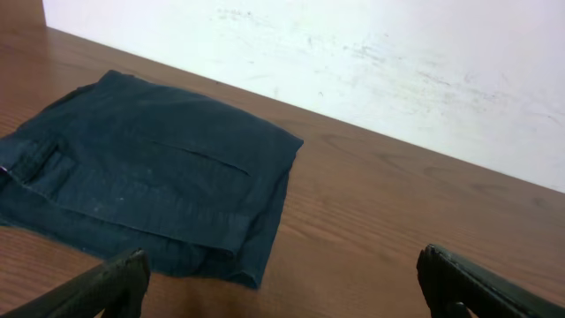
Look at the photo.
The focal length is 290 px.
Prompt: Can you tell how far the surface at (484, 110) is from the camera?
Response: roughly 0.552 meters

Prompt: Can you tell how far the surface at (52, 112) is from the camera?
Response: roughly 0.285 meters

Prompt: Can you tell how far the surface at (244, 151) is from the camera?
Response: roughly 0.334 meters

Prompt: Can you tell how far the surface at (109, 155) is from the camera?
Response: roughly 0.267 meters

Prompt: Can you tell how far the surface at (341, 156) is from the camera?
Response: roughly 0.477 meters

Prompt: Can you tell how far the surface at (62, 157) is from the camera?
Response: roughly 0.248 meters

